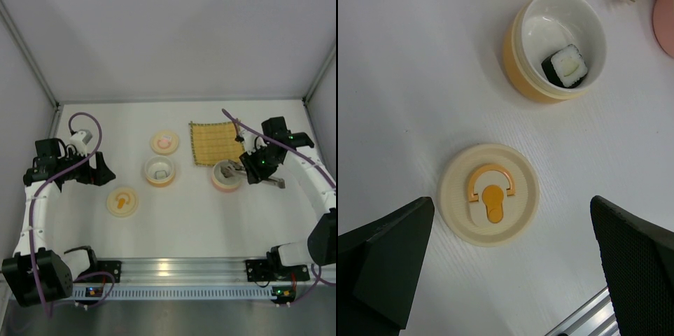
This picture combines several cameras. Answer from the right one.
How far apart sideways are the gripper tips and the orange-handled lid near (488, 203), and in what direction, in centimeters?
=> 2.3 centimeters left, roughly.
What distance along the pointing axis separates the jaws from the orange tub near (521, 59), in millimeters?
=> 186 millimeters along the approach axis.
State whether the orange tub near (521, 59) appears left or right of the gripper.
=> For the orange tub near (521, 59), it's right.
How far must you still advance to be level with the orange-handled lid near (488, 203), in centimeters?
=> I'd say 8.2 centimeters.
